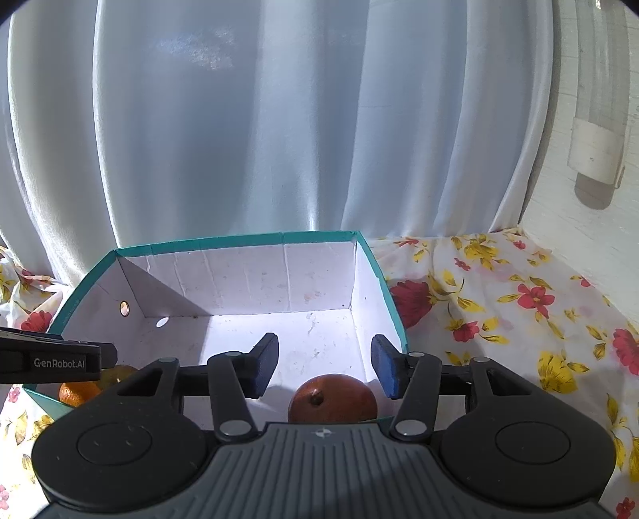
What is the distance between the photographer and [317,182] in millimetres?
398

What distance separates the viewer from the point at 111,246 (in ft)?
1.217

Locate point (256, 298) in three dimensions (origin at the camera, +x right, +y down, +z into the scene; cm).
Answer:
(-7.7, 3.3, 34.0)

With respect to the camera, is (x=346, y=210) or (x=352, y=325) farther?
(x=346, y=210)

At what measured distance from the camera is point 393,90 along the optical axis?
33.4 centimetres

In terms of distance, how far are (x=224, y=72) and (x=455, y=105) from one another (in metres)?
0.317

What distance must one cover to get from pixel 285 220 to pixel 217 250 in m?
0.149

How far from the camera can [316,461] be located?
4.7 centimetres

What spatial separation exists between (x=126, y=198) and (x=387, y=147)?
0.365 m

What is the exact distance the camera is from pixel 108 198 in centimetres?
31.4

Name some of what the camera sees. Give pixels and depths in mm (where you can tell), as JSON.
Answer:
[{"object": "flowered cloth", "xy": [519, 304], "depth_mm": 351}, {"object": "orange", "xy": [78, 393]}, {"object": "reddish-brown fruit", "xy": [334, 399], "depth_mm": 203}, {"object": "pipe fitting", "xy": [597, 152]}]

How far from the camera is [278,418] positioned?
9.45 inches

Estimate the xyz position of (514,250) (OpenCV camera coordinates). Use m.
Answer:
(0.354, -0.034, 0.468)

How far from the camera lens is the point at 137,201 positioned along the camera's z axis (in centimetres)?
33.7

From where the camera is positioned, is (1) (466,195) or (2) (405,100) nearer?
(2) (405,100)

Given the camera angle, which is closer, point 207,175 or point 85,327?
point 85,327

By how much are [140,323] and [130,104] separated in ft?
0.912

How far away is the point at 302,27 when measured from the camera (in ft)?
0.878
